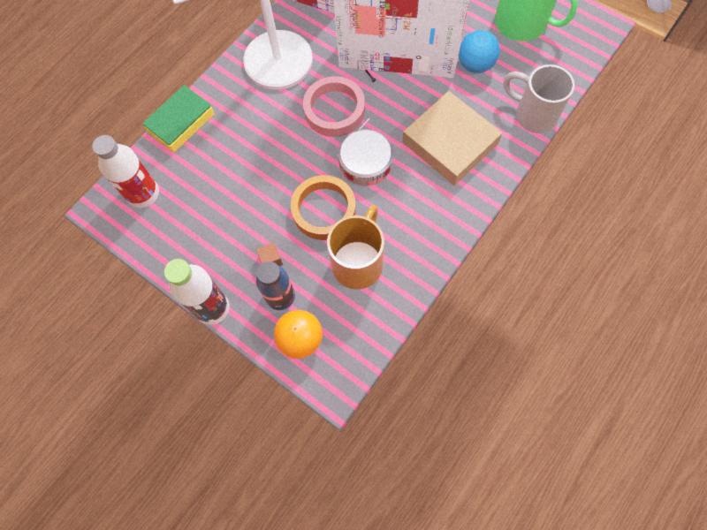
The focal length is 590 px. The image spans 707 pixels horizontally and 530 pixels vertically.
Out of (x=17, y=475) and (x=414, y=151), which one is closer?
(x=414, y=151)

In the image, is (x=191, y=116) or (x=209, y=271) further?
(x=191, y=116)

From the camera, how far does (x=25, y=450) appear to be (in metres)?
1.58

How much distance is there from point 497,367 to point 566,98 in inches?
36.07

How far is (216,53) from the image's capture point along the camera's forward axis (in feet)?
6.58

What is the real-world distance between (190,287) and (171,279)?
0.03 m

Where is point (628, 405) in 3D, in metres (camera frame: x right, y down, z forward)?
(0.733, 0.373, 1.572)

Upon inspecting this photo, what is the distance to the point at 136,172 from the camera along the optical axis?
850mm

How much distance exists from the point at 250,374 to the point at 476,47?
41.97 inches

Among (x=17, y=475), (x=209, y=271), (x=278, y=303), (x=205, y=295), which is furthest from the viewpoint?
(x=17, y=475)

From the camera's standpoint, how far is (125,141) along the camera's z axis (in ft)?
6.22

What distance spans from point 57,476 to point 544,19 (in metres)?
1.57

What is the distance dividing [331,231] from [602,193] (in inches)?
49.97

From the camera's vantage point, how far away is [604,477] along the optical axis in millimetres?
1513

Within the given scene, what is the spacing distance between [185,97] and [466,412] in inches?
42.37

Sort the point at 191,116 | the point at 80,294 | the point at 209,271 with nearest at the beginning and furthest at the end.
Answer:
the point at 209,271 → the point at 191,116 → the point at 80,294

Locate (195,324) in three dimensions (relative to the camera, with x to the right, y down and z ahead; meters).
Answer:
(-0.450, 0.170, 1.684)

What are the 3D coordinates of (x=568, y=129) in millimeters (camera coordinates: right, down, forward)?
(679, -428, 1862)

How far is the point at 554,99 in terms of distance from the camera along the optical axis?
94.7 centimetres

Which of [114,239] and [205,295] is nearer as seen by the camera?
[205,295]

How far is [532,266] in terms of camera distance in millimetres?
1712

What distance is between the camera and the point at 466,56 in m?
0.95

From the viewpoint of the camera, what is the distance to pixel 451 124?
91.9 cm
